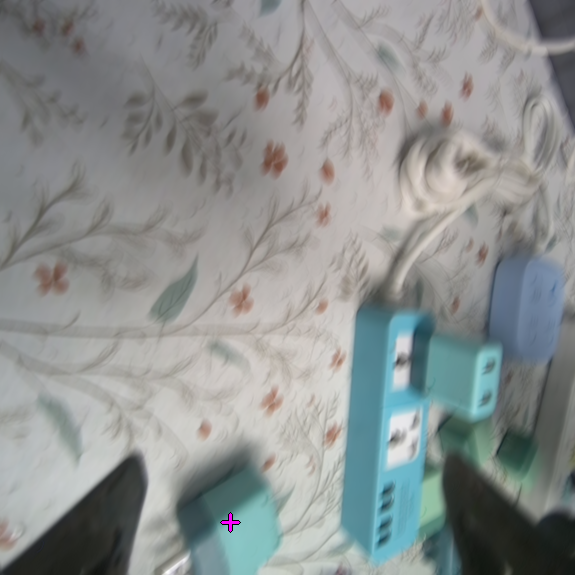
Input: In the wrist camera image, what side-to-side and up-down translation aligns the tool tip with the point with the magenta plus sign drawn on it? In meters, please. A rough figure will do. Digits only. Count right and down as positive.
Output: -0.03, 0.08
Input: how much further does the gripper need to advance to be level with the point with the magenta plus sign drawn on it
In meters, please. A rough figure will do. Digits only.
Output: 0.03
